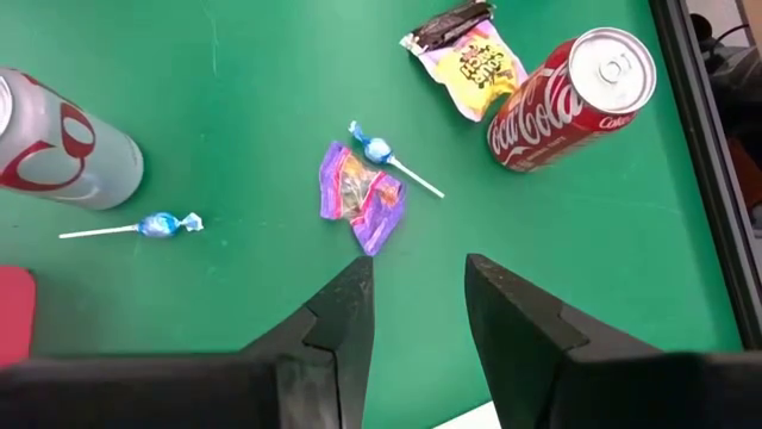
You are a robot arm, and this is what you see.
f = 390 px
Confirm or deny: the upright red drink can located at (572, 100) is wider than 0.084 m.
Nope

What's the biggest dimension of the upright red drink can located at (572, 100) (metres)? Round it.
Around 0.12 m, longest side.

From the purple foil wrapper located at (361, 196), how far is the blue-headed lollipop located at (380, 151) (metres)? Round it.
I'd say 0.04 m.

How far into the scene is the purple foil wrapper, counting from the camera (metres)? Round it.
0.31 m or so.

